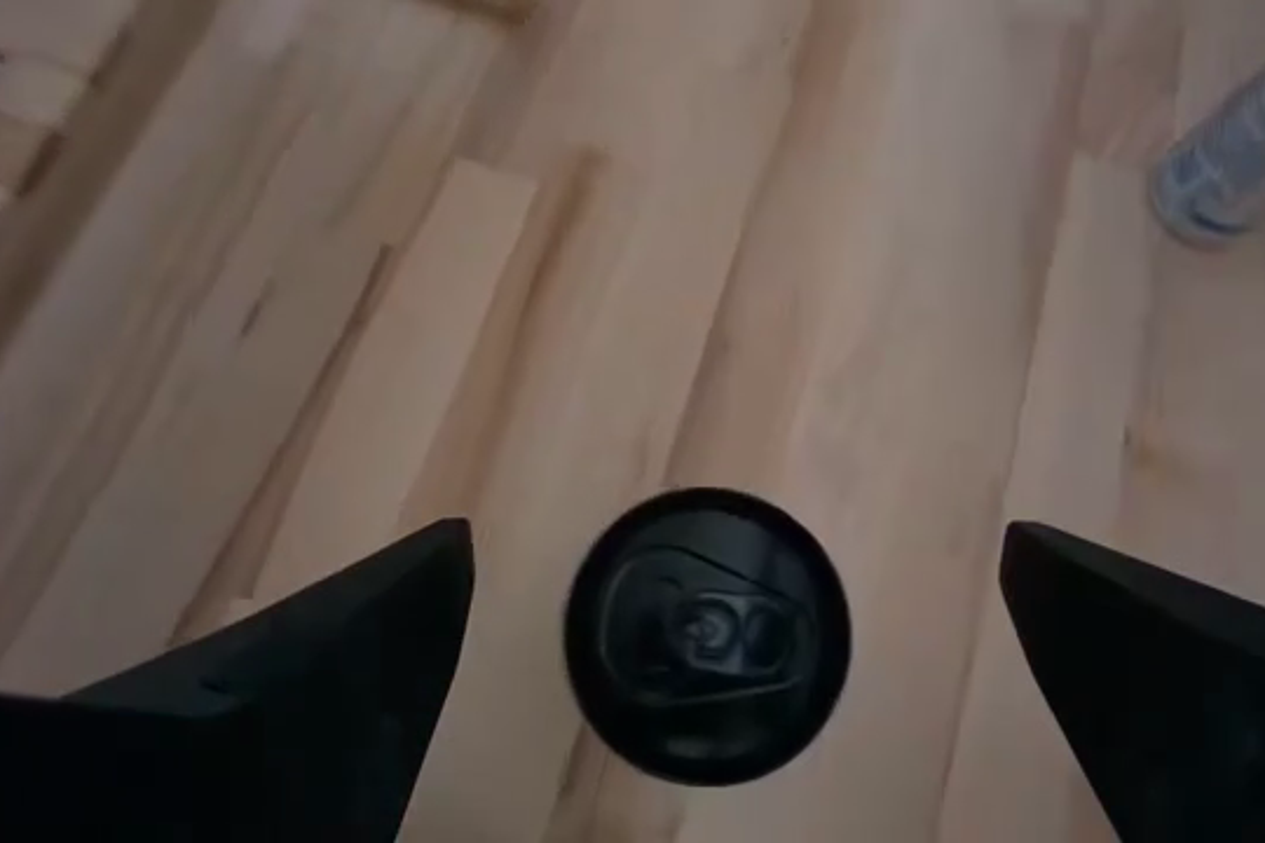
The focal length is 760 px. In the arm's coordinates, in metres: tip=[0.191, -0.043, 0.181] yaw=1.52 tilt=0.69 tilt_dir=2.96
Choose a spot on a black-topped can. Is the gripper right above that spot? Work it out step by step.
Black-topped can: pixel (703, 628)
Going straight down, the gripper lands at: (715, 593)
Error right in the picture ≈ -0.002 m
Error up in the picture ≈ -0.006 m
Picture right, in the arm's axes = (cos(yaw), sin(yaw)) = (cos(1.52), sin(1.52)) = (0.051, 0.999)
Picture up, in the arm's axes = (-sin(yaw), cos(yaw)) = (-0.999, 0.051)
Move = error right * picture right + error up * picture up = -0.002 * (0.051, 0.999) + (-0.006) * (-0.999, 0.051) = (0.006, -0.002) m
New position = tip + move = (0.191, -0.043) + (0.006, -0.002) = (0.197, -0.045) m
Distance to move = sqrt(0.006^2 + (-0.002)^2) = 0.006 m
Lined up (within 0.02 m)? 0.006 < 0.02, so yes
